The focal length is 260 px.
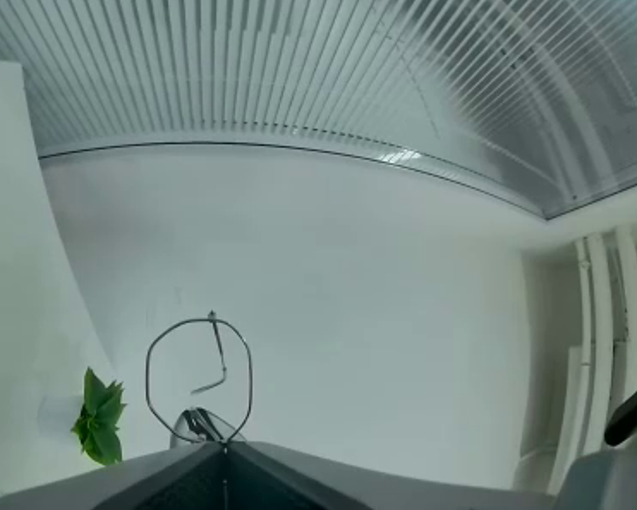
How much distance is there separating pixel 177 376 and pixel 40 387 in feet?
1.215

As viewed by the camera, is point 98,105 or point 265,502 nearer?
point 265,502

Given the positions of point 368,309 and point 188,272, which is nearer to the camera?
point 188,272

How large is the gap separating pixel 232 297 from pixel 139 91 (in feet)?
1.749

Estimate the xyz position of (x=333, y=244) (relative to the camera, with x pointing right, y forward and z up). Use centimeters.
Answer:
(4.5, 78.4, 3.0)

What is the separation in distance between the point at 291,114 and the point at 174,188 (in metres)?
0.318

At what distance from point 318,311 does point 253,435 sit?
40.6cm

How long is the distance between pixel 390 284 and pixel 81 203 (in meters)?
0.903

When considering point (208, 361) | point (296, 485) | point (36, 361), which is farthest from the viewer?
point (208, 361)

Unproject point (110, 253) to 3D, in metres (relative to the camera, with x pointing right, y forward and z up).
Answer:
(-0.543, 0.551, 0.030)

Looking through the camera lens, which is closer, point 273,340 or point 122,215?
point 122,215

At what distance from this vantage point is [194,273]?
639 mm

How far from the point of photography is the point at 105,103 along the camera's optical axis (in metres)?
0.388

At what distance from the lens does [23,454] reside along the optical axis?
0.139m

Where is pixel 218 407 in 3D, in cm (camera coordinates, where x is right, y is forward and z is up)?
(-25.6, 59.1, -41.9)

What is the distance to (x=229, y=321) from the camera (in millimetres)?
655

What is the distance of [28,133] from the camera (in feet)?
0.853

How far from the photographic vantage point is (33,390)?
206 mm

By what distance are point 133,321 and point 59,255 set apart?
0.920ft

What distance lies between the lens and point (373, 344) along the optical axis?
0.786 metres

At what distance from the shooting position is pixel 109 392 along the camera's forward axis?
295mm

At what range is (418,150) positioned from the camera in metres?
0.755

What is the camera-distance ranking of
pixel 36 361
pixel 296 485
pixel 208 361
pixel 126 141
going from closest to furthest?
1. pixel 296 485
2. pixel 36 361
3. pixel 126 141
4. pixel 208 361
